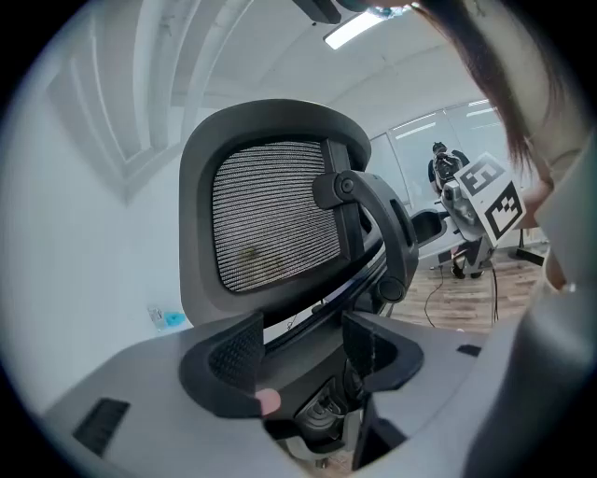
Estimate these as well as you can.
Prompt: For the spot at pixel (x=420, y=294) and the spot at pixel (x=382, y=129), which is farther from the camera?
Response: spot at pixel (x=382, y=129)

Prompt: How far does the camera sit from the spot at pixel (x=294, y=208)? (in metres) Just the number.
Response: 0.12

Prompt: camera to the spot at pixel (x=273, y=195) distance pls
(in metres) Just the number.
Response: 0.12

